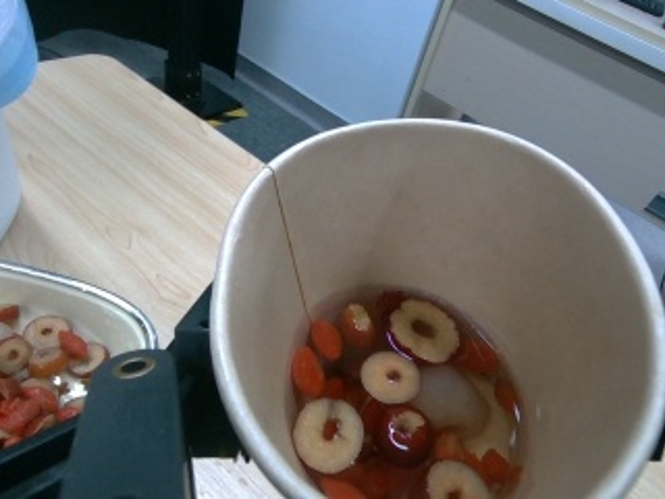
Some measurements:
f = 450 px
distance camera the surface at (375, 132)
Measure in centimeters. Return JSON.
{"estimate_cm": 10}
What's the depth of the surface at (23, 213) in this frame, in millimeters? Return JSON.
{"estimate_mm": 406}
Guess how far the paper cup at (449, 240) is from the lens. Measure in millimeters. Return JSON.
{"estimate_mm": 121}
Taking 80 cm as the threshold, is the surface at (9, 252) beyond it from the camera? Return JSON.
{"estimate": false}
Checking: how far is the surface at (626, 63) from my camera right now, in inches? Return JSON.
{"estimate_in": 42}
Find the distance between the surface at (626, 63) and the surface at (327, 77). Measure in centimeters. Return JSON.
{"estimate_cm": 97}
